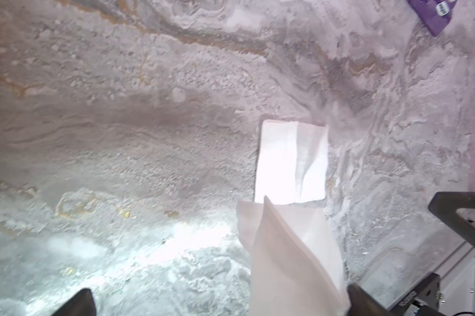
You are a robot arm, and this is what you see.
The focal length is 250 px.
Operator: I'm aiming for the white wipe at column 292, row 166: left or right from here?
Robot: right
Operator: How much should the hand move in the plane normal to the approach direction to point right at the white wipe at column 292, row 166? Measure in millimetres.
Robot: 70 millimetres to the right, 32 millimetres down
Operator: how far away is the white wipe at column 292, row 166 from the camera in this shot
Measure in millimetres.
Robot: 246 millimetres
